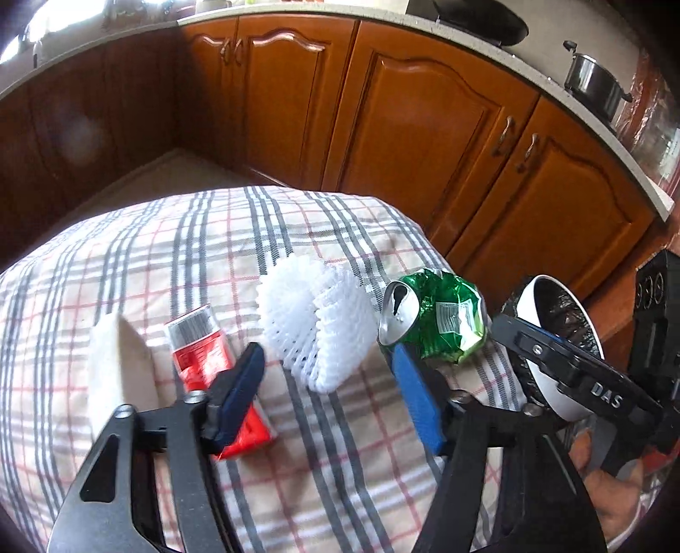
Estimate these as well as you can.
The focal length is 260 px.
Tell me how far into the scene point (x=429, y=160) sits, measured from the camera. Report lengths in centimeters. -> 58.2 centimeters
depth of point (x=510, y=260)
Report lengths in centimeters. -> 60.7 centimeters
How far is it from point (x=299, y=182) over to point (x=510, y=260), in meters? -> 0.733 meters
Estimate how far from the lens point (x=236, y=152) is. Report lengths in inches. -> 37.0 inches
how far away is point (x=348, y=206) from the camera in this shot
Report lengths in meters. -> 0.294 meters
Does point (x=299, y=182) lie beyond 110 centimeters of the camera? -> no
